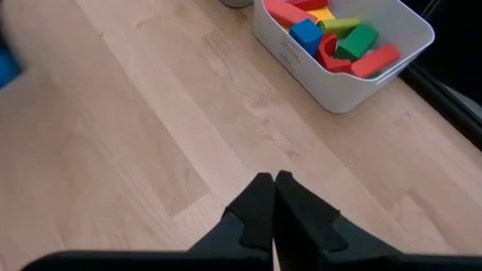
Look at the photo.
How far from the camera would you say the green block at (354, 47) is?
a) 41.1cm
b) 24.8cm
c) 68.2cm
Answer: a
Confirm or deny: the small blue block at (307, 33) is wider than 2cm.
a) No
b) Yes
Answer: b
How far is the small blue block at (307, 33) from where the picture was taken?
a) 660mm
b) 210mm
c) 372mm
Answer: c
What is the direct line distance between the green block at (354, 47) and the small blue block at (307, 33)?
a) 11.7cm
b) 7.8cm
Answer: b
